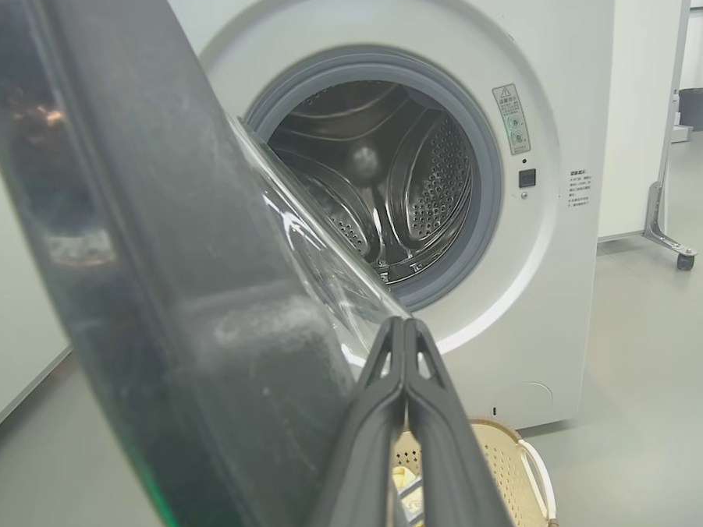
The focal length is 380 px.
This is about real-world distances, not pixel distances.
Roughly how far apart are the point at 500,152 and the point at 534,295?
0.201 m

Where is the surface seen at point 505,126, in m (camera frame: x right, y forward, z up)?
(0.181, 0.441, 0.161)

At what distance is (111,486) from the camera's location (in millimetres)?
729

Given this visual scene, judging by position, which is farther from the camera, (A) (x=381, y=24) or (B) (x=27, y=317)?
(B) (x=27, y=317)

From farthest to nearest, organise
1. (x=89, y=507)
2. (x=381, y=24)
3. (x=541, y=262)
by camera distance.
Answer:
(x=89, y=507) → (x=541, y=262) → (x=381, y=24)

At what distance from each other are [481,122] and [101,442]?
0.968m

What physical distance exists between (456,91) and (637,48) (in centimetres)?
86.9

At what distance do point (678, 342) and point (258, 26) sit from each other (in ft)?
3.188

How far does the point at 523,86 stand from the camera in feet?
1.376

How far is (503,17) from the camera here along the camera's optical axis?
382 mm

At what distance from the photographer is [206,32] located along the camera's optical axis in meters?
0.404

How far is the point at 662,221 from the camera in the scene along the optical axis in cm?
112.9

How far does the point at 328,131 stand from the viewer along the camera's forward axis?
782mm

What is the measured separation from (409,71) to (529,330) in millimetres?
380

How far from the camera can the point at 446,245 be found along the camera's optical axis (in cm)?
52.9

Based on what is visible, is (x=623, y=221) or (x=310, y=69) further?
(x=623, y=221)

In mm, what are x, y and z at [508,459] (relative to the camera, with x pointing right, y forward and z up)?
(214, 490, -271)

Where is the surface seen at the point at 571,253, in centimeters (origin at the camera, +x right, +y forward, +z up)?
(29.2, 48.3, 1.3)

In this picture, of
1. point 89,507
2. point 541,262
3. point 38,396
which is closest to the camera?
point 541,262

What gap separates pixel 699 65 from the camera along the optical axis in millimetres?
2557

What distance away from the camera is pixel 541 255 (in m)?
0.486

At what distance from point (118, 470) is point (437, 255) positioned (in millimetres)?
740

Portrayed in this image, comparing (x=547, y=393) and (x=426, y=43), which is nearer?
(x=426, y=43)
